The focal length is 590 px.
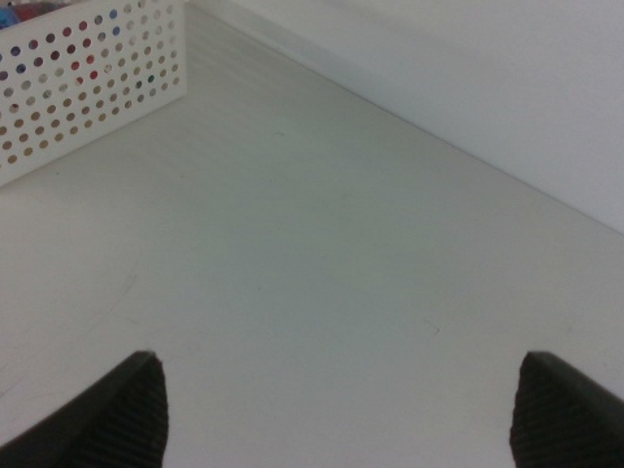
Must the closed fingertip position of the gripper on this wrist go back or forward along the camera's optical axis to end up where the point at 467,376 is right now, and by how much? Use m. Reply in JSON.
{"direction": "forward", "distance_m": 0.318}

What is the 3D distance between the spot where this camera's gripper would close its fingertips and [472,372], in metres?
0.35

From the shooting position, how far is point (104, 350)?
436 millimetres

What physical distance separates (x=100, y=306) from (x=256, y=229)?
14.6 cm

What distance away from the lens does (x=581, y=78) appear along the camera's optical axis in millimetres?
496

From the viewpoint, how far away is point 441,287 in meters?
0.49

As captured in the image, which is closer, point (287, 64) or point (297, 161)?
point (297, 161)

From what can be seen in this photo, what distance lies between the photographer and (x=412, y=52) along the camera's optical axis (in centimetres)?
59.6

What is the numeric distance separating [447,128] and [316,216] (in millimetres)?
182

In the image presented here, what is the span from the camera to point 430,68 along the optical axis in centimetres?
59.0

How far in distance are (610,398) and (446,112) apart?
53.9 centimetres

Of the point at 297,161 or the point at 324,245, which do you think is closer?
the point at 324,245

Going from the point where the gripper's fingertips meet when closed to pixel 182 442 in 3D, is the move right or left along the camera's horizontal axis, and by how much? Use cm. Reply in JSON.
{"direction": "left", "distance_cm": 9.3}

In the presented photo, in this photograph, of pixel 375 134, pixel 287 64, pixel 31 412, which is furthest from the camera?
pixel 287 64

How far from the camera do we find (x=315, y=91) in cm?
67.9

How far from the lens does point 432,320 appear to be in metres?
0.47

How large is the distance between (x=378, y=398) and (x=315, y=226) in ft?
0.57

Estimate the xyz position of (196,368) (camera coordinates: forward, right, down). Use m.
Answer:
(0.431, -0.084, 0.098)

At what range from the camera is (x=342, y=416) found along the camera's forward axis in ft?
1.35

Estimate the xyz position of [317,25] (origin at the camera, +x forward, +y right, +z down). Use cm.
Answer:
(66.5, 0.7, -23.5)

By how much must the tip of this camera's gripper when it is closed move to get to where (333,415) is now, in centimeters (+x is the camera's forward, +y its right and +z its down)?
(29.2, 0.8, 9.5)

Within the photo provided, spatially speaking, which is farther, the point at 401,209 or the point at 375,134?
the point at 375,134

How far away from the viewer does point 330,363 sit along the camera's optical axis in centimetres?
43.9

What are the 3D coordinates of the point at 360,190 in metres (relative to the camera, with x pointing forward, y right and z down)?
(0.568, 0.047, -0.042)

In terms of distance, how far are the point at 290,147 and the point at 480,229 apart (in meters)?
0.21

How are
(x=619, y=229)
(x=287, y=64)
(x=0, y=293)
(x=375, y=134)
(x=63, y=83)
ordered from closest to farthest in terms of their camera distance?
(x=0, y=293) < (x=63, y=83) < (x=619, y=229) < (x=375, y=134) < (x=287, y=64)

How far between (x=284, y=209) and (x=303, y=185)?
3.9 cm
